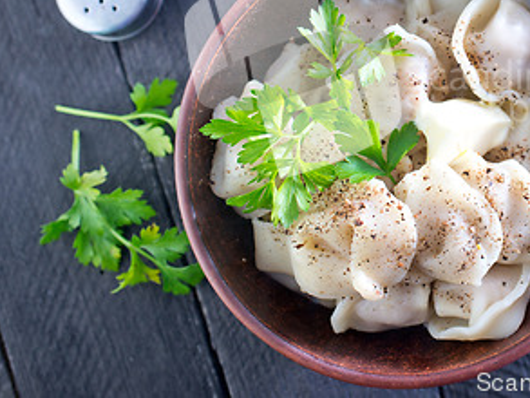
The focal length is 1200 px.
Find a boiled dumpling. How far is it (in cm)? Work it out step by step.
Position in the image: (353, 241)
Edge pixels: (295, 274), (409, 210)
Span in the image = √((409 − 295)² + (274 − 210)²) = 131 px
Real span ≈ 4.0 cm
Distance from the camera = focal length × real span / span in the image = 1200 × 4.0 / 131 = 36.6 cm
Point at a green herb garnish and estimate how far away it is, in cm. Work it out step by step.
Position in the image: (295, 120)
Edge pixels: (246, 210), (386, 35)
Span in the image = √((386 − 246)² + (210 − 35)²) = 224 px
Real span ≈ 6.8 cm
Distance from the camera = focal length × real span / span in the image = 1200 × 6.8 / 224 = 36.4 cm
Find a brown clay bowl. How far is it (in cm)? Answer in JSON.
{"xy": [234, 230], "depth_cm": 39.8}
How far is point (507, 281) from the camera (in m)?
0.39
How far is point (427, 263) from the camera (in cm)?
37.7
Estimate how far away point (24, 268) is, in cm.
45.4
